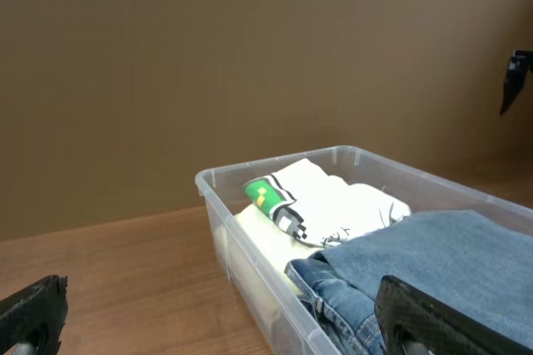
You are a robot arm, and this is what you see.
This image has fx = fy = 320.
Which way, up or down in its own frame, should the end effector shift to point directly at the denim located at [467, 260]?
Down
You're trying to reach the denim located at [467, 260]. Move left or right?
Right
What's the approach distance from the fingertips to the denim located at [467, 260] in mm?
139 millimetres
